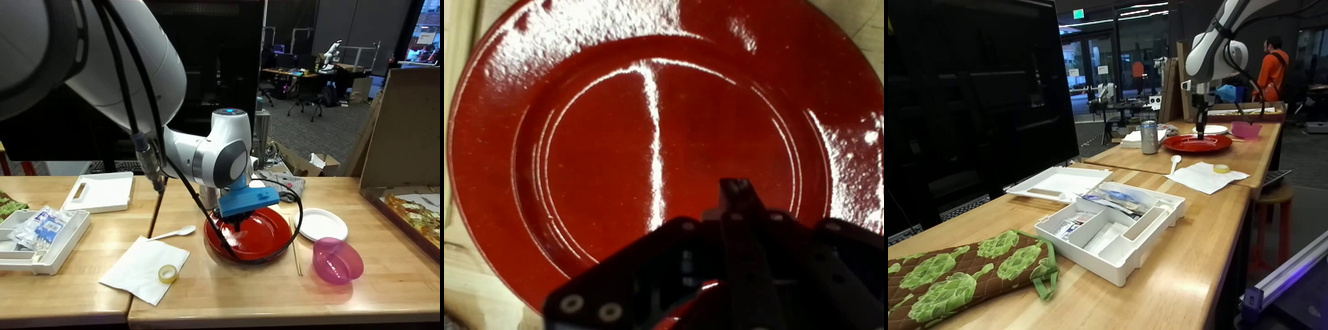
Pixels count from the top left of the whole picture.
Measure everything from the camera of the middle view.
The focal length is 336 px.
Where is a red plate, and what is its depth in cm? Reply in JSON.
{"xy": [602, 152], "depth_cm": 20.8}
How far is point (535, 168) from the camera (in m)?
0.213
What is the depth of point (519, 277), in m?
0.223
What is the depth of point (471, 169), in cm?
20.4
